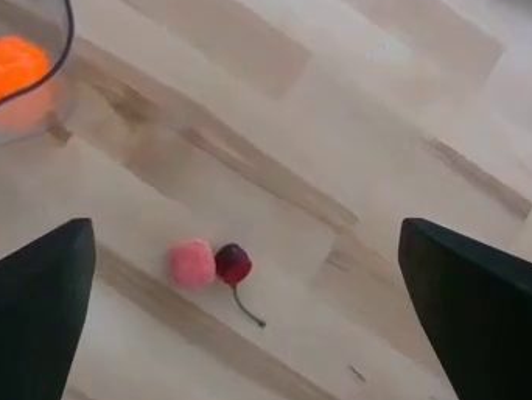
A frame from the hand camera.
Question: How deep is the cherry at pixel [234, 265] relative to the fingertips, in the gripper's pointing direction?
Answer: Looks like 6.0 in.

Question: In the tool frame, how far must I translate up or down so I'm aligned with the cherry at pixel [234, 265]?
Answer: Move 4.1 in down.

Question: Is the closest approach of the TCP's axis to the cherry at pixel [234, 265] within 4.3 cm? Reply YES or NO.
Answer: NO

